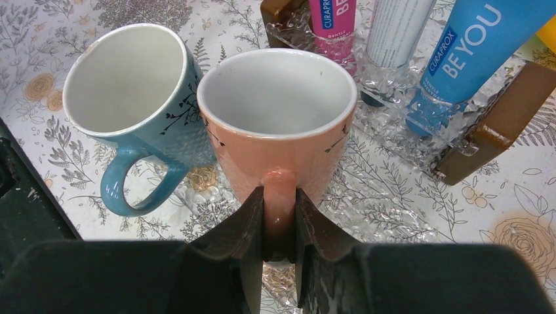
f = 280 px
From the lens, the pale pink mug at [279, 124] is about 19.1 centimeters away.
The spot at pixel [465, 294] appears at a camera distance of 3.0 centimeters.
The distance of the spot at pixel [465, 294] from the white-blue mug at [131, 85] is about 23.4 centimeters.
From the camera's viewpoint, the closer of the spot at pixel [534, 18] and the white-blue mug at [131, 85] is the spot at pixel [534, 18].
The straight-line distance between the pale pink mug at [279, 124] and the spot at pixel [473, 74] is 11.3 centimeters.
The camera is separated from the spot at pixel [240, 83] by 16.9 centimeters.
